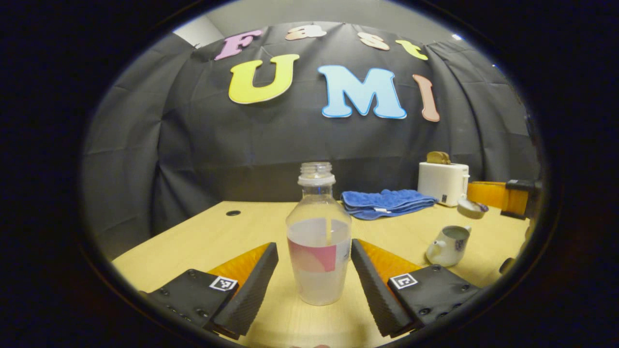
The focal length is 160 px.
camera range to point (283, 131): 59cm
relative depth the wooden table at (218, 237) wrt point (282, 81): -22cm
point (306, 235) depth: 11cm
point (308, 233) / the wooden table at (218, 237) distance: 36cm
